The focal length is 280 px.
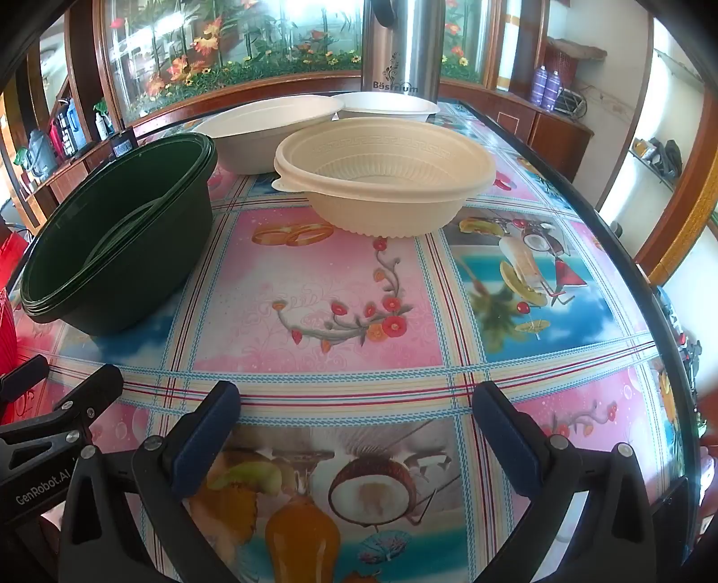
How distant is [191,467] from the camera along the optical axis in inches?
2.39

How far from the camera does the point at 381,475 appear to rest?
0.09 meters

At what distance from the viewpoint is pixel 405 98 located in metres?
0.28

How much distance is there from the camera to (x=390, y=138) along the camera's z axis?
207 millimetres

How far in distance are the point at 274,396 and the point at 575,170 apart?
1.69m

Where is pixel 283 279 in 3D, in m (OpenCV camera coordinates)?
(-0.041, -0.014, 0.151)

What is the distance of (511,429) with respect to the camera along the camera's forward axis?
71 millimetres

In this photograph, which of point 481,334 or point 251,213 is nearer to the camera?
point 481,334

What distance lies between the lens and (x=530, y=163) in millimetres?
273

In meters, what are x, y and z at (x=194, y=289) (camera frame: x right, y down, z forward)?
(-0.098, -0.009, 0.146)

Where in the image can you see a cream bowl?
(386, 180)

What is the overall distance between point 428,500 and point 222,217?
21.9 cm

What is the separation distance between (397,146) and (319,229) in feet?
0.36

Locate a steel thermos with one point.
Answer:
(404,50)

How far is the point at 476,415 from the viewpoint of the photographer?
0.10 m

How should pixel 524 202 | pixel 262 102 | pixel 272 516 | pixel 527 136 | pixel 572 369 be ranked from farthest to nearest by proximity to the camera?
1. pixel 527 136
2. pixel 262 102
3. pixel 524 202
4. pixel 572 369
5. pixel 272 516

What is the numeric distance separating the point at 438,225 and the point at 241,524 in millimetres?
183

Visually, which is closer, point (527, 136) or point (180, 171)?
point (180, 171)

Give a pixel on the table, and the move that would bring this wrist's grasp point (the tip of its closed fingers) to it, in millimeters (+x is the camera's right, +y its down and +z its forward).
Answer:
(341, 323), offset (-8, -27, 5)

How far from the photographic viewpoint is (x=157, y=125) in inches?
32.92
